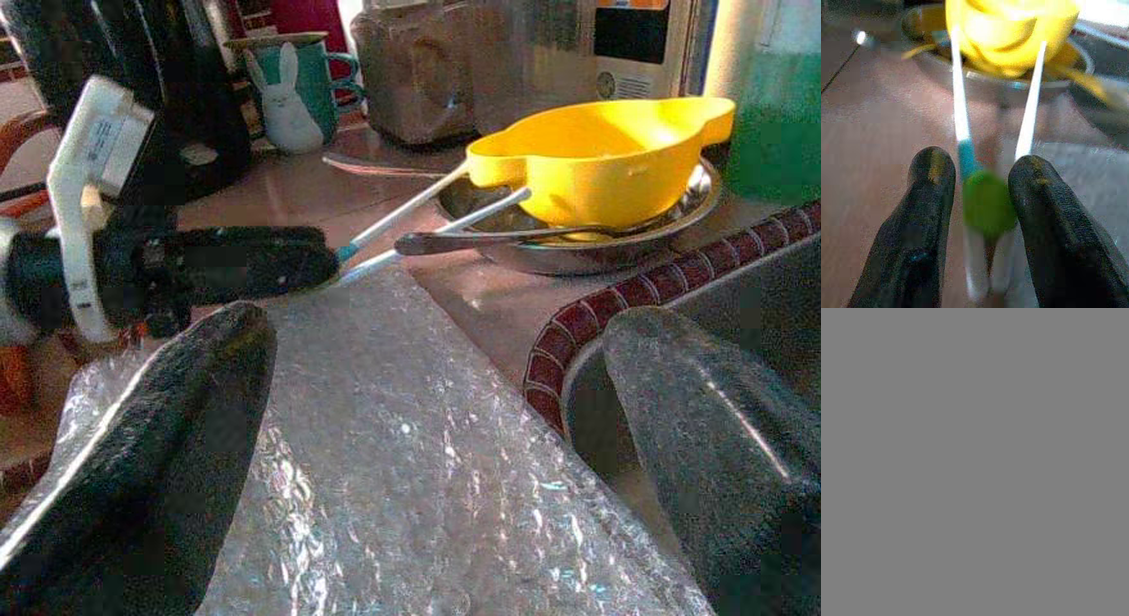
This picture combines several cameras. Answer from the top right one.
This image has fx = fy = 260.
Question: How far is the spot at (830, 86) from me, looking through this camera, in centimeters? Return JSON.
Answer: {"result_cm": 17.1}

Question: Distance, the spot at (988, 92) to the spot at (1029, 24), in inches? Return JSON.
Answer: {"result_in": 2.0}

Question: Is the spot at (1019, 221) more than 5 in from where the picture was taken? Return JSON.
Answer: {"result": false}

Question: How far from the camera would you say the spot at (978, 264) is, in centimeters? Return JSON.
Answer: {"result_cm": 9.9}

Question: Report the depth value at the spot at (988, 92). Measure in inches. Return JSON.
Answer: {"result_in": 7.1}

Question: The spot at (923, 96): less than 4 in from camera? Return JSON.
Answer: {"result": false}

